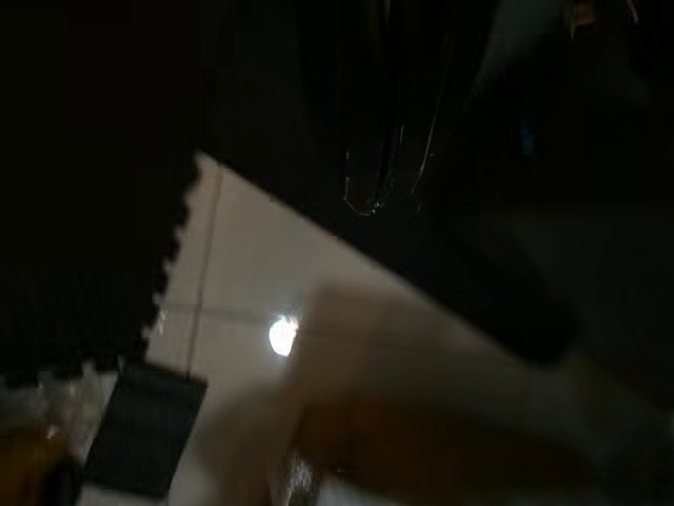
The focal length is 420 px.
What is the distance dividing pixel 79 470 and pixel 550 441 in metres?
0.83

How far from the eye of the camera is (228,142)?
634mm

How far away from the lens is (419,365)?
762 millimetres

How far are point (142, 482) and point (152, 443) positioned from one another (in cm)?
6.8

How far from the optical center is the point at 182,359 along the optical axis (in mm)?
664

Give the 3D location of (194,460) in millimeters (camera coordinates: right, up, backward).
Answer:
(-240, -333, -687)

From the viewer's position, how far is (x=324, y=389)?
72.1cm

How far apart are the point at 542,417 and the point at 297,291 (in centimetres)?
54.6

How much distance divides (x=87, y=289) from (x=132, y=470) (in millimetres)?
323

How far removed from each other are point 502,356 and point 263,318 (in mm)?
455

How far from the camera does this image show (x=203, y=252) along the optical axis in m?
0.65

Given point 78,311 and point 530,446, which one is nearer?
point 78,311

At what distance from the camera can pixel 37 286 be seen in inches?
18.64

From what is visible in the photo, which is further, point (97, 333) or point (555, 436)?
point (555, 436)

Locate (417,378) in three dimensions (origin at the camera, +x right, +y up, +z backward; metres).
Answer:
(0.146, -0.219, -0.766)

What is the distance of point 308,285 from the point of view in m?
0.68

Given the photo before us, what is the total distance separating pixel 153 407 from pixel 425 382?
1.541 feet

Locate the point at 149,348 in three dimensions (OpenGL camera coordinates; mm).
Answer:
(-298, -139, -653)

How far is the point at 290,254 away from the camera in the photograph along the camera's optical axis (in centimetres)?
66.9

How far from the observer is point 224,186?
0.64 m
